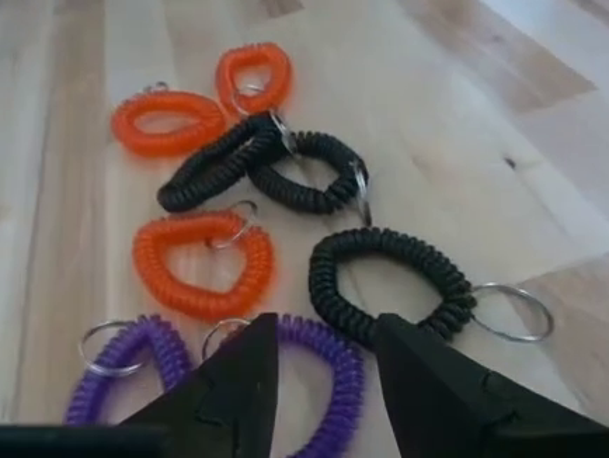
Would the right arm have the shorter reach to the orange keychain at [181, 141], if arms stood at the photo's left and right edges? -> no
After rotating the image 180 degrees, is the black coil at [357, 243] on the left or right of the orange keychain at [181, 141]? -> left
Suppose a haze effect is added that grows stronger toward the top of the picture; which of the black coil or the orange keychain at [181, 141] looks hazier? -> the orange keychain
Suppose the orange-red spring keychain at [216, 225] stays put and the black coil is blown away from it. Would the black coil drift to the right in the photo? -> yes
